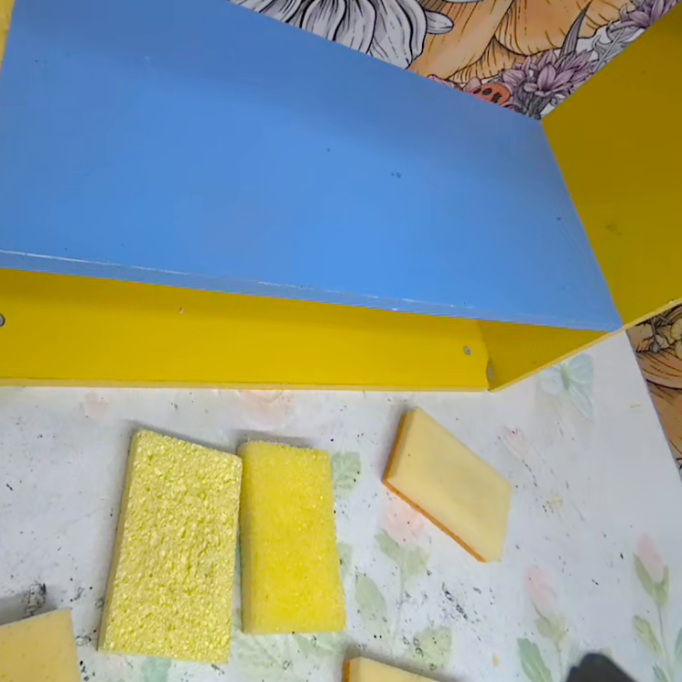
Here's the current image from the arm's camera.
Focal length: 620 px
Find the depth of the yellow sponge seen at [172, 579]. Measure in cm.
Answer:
About 37.0 cm from the camera.
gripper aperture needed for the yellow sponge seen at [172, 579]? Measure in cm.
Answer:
7.5 cm wide.
